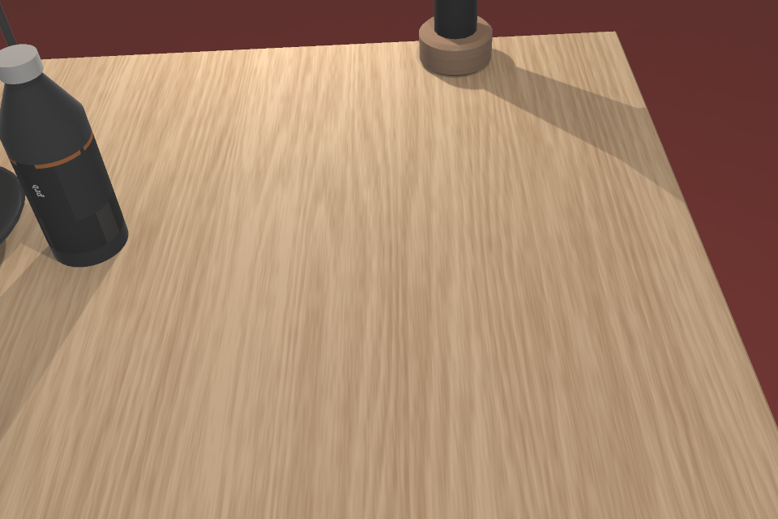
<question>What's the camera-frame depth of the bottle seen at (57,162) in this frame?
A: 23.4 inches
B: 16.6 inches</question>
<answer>A</answer>
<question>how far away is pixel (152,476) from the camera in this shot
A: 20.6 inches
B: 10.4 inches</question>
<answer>A</answer>
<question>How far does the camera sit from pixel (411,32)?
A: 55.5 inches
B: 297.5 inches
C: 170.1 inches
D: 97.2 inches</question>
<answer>D</answer>
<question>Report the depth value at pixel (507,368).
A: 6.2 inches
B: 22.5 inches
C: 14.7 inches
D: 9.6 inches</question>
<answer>B</answer>
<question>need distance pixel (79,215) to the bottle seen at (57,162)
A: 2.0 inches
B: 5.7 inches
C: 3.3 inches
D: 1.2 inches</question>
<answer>A</answer>
